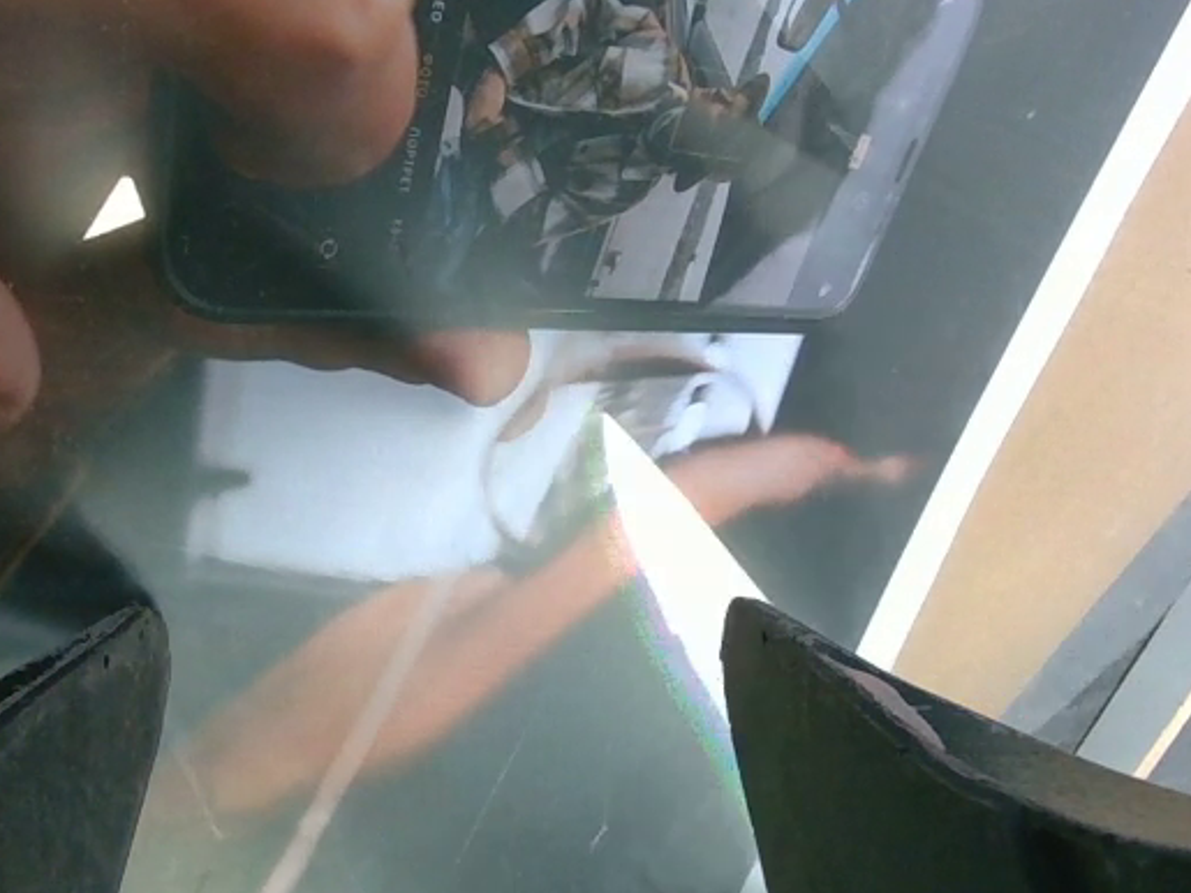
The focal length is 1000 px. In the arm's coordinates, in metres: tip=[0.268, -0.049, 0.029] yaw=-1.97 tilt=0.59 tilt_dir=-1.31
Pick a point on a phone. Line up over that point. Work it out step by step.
Phone: at (646, 170)
Spot straight below the gripper: (371, 547)
Gap right in the picture ≈ 0.050 m
Gap up in the picture ≈ 0.057 m
Picture right, in the arm's axes = (cos(yaw), sin(yaw)) = (cos(-1.97), sin(-1.97)) = (-0.389, -0.921)
Picture up, in the arm's axes = (-sin(yaw), cos(yaw)) = (0.921, -0.389)
Move = gap right × picture right + gap up × picture up = 0.050 × (-0.389, -0.921) + 0.057 × (0.921, -0.389) = (0.033, -0.068) m
New position = tip + move = (0.268, -0.049) + (0.033, -0.068) = (0.301, -0.117) m
Distance to move = √(0.033² + (-0.068)²) = 0.076 m
Lined up already (within 0.02 m)? 0.076 ≥ 0.02, so no
